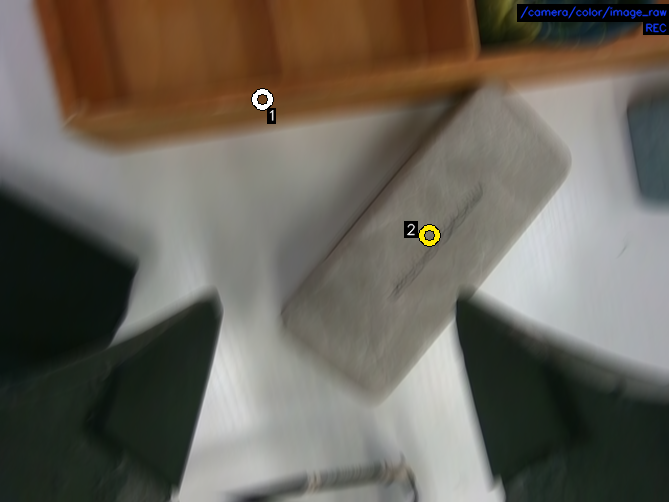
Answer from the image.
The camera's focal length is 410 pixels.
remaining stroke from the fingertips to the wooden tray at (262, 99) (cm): 7.1
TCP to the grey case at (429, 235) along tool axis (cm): 4.9
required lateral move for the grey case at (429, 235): right
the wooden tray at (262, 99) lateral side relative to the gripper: left
